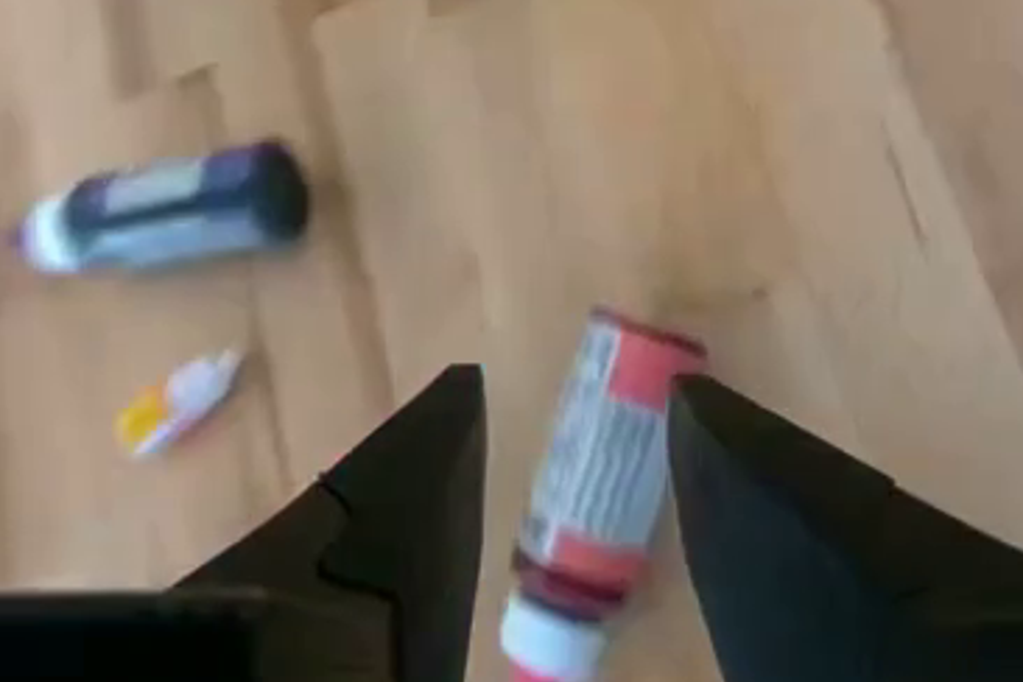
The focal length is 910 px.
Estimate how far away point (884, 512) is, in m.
0.070
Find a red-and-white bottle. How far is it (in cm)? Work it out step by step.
Location: (591, 490)
Edge pixels: (524, 515), (647, 554)
Apparent size = √((647 − 524)² + (554 − 515)²) = 129 px
Physical size ≈ 3.4 cm
Distance = focal length × physical size / apparent size = 910 × 3.4 / 129 = 24.0 cm
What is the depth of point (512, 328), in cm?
28.6
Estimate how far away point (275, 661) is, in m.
0.038
